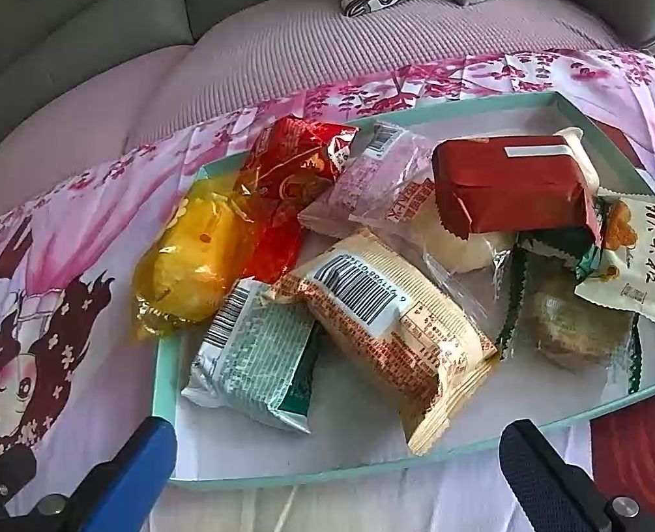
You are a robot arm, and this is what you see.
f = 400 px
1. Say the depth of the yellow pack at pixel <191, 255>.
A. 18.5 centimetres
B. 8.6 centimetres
A.
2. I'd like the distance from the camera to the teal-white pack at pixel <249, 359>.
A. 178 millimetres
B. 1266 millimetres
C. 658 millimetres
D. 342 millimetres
A.
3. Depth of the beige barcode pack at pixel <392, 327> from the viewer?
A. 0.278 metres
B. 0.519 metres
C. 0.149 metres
C.
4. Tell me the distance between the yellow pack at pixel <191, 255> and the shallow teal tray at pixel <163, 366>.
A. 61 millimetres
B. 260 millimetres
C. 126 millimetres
A.
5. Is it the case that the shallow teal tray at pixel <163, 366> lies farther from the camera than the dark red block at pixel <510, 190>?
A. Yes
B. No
A.
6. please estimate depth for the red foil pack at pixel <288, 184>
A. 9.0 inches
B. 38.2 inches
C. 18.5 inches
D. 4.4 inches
A.
